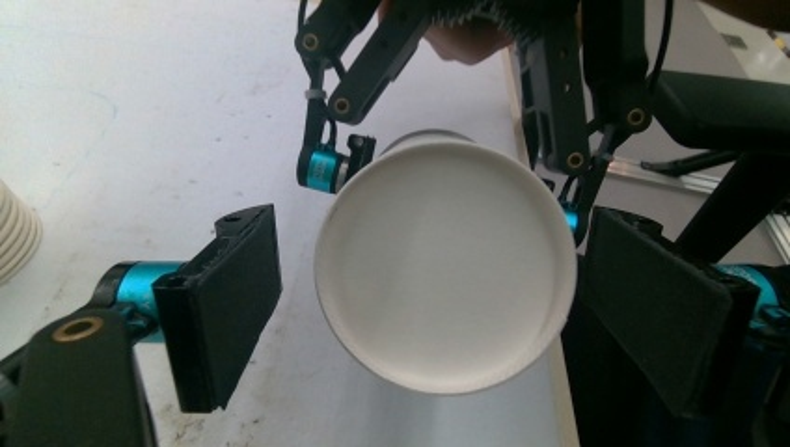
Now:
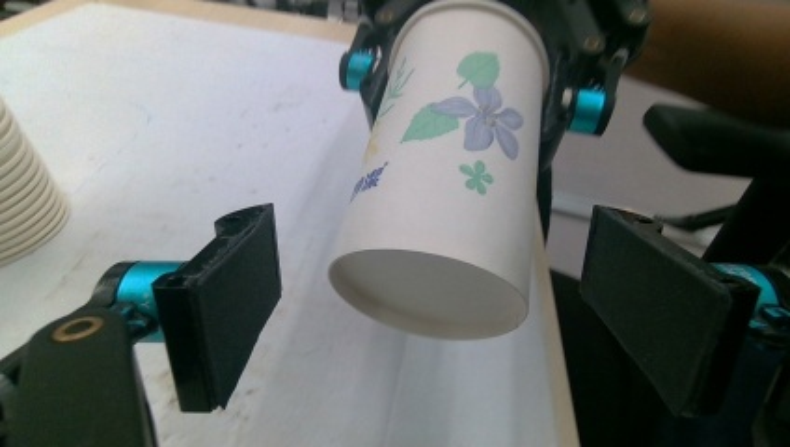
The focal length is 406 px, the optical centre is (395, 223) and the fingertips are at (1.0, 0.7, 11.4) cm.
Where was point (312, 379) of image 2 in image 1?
[317, 402]
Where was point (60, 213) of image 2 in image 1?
[31, 234]
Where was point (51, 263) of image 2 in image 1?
[30, 293]
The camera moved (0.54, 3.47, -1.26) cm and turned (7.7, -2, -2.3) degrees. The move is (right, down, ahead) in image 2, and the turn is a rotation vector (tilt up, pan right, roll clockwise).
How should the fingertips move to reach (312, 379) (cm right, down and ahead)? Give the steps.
Match in image 1: (317, 402)
Lens distortion: small
Without the rotation = (317, 402) rotated by (-7.7, 2, 2.3) degrees = (318, 467)
Parallax in y = 467 − 379 = 88 px
Pixels from centre = 467 − 223 = 244 px
Depth = (focal length × move down − pixels from centre × move ahead) / parallax = (406 × 3.47 − 244 × (-1.26)) / 88 = (1408.82 − (-307.44)) / 88 = 1716.26 / 88 = 19.5 cm
Right of the camera = (x − centre x) × depth / focal length = (312 − 395) × 19.5 / 406 = -4.0 cm
Down from the camera = (y − centre y) × depth / focal length = (379 − 223) × 19.5 / 406 = 7.5 cm
Offset = (right, down, depth) − fingertips = (-4.0, 7.5, 19.5) − (1.0, 0.7, 11.4) = (-5.0, 6.8, 8.1) cm
Is that point where the fingertips would close? no
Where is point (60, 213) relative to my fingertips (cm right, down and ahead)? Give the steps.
Match in image 1: (31, 234)
Lens distortion: small
Without the rotation = (31, 234) rotated by (-7.7, 2, 2.3) degrees = (51, 274)
Parallax in y = 274 − 213 = 61 px
Pixels from centre = 274 − 223 = 51 px
Depth = (focal length × move down − pixels from centre × move ahead) / parallax = (406 × 3.47 − 51 × (-1.26)) / 61 = (1408.82 − (-64.26)) / 61 = 1473.08 / 61 = 24.1 cm
Right of the camera ≈ -20.1 cm
Down from the camera ≈ -0.6 cm
Offset = (right, down, depth) − fingertips = (-20.1, -0.6, 24.1) − (1.0, 0.7, 11.4) = (-21.1, -1.3, 12.7) cm
Is that point where the fingertips would close? no
